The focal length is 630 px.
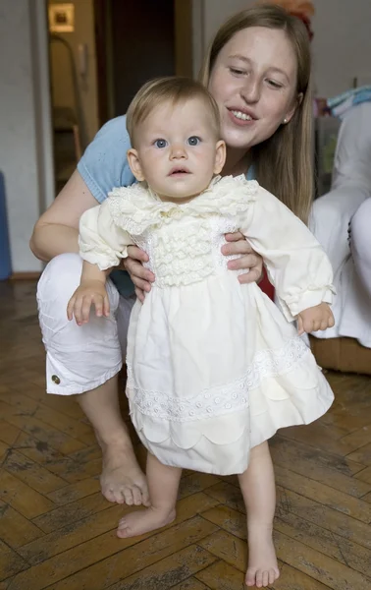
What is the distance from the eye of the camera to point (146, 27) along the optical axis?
5277 millimetres

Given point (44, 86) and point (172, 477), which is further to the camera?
point (44, 86)

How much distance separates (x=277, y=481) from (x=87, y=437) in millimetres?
429

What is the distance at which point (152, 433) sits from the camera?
0.88 meters

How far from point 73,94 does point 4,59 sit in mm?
2159

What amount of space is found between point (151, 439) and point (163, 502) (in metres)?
0.14

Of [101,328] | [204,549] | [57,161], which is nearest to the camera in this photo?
[204,549]

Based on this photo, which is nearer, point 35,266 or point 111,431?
point 111,431

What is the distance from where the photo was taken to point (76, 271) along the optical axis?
1063mm

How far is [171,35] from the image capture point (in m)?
5.29

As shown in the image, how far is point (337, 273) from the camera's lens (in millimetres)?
1604

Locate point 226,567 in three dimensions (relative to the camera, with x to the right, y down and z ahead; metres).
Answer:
(0.06, 0.38, 0.87)

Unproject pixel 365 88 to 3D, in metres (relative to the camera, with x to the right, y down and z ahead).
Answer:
(0.58, -0.66, 2.01)

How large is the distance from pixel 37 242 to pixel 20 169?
223 centimetres

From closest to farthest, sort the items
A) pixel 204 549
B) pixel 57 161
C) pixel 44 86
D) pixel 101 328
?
pixel 204 549 < pixel 101 328 < pixel 44 86 < pixel 57 161

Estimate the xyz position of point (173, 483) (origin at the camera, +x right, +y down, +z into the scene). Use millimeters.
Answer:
(-18, 283, 942)

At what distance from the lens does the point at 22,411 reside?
147 centimetres

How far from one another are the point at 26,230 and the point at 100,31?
251 cm

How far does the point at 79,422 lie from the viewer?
4.60 feet

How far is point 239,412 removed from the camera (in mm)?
832

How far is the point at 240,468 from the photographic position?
0.83m

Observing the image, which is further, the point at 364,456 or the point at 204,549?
the point at 364,456

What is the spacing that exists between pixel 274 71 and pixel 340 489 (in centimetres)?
72
